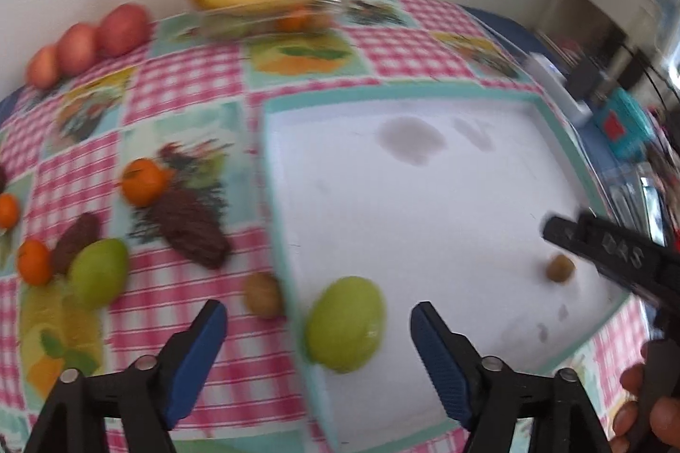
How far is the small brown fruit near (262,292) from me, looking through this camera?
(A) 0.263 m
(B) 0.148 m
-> (B)
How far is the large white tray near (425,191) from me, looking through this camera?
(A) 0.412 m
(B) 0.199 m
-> (B)
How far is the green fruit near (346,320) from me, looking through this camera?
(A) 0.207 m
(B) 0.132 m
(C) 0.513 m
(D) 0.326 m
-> (B)
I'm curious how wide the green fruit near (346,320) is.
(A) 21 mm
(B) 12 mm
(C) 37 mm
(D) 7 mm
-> (C)
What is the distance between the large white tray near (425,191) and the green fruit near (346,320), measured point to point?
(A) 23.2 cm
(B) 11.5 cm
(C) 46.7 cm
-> (B)
